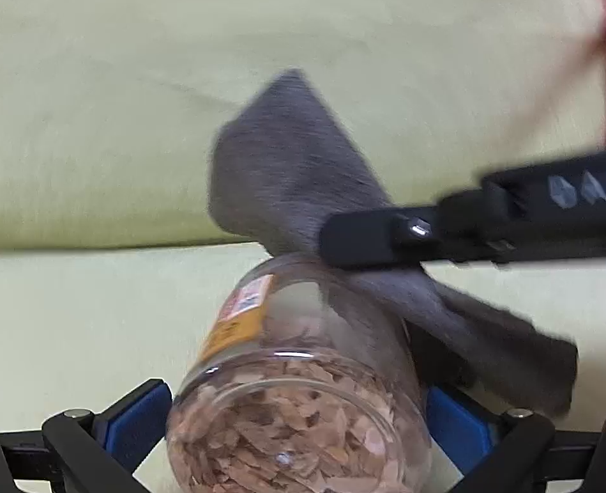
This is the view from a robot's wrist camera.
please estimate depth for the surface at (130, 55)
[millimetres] 356 millimetres.
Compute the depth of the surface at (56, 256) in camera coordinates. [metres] 0.416 metres.
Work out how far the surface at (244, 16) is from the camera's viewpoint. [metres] 0.356 metres.
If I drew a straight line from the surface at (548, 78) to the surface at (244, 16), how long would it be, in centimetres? 31.2 centimetres.
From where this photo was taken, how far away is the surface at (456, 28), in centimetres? 39.1 centimetres.
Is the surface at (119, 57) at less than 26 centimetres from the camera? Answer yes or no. No.
